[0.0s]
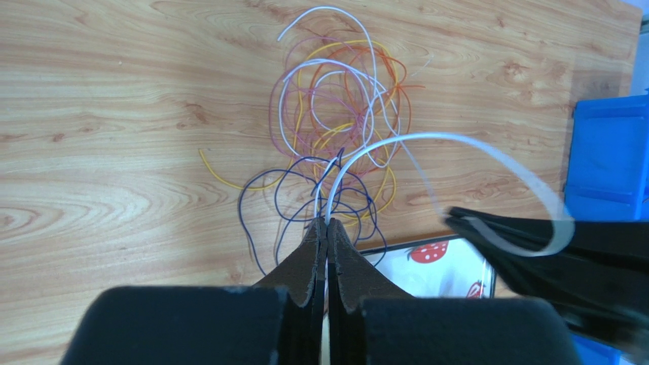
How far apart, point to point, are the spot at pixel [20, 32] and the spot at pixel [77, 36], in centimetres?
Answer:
4 centimetres
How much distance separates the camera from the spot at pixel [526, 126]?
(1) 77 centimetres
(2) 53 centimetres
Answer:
(2) 53 centimetres
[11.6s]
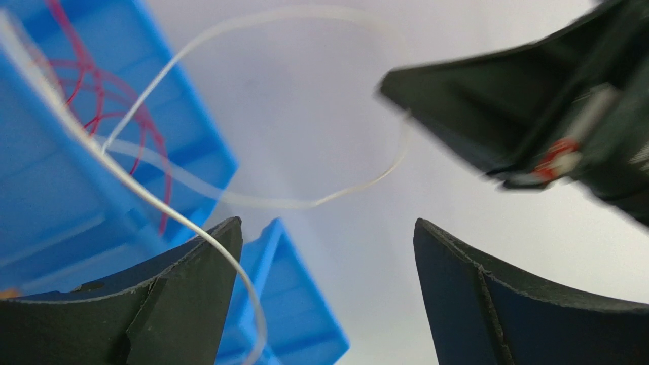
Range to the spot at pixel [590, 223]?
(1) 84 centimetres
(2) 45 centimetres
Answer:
(2) 45 centimetres
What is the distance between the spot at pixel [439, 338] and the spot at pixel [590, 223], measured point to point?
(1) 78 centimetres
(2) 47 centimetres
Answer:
(2) 47 centimetres
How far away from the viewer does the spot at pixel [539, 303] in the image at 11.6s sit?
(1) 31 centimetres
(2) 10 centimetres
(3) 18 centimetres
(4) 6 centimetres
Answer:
(4) 6 centimetres
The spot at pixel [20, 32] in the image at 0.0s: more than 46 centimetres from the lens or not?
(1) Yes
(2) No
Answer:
(2) No
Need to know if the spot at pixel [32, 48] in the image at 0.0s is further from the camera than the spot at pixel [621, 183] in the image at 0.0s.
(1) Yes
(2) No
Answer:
(2) No
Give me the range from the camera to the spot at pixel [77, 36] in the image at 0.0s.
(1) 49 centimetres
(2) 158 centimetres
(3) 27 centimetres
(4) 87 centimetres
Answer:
(3) 27 centimetres
